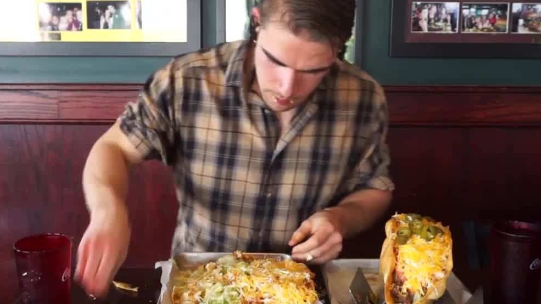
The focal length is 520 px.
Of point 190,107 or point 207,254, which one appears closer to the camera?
point 207,254

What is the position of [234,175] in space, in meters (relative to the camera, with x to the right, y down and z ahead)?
(-0.11, 0.07, 1.56)

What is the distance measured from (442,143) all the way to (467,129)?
0.11 m

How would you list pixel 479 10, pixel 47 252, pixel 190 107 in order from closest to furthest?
pixel 47 252, pixel 190 107, pixel 479 10

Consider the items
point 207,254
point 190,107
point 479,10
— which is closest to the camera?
point 207,254

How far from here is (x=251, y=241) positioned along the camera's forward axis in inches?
62.8

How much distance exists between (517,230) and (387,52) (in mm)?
1154

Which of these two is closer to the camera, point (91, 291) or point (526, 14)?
point (91, 291)

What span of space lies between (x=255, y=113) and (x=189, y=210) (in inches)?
14.6

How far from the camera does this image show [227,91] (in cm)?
156

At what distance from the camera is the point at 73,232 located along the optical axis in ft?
7.43

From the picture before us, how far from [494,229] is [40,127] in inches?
71.0

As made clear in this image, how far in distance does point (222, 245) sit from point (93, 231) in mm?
574

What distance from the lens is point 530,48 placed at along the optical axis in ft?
7.16

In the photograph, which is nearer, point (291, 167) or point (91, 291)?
point (91, 291)

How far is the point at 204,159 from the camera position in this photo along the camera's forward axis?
157 centimetres

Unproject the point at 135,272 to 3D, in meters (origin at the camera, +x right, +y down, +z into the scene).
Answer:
(-0.33, 0.30, 1.28)

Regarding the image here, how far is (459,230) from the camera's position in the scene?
2.32 metres

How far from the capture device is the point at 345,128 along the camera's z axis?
1.65 meters

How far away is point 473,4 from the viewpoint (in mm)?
2159

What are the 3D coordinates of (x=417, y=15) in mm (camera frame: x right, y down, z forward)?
(599, -560, 2149)

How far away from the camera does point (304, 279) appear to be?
1125mm

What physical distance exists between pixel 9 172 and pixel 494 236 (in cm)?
193
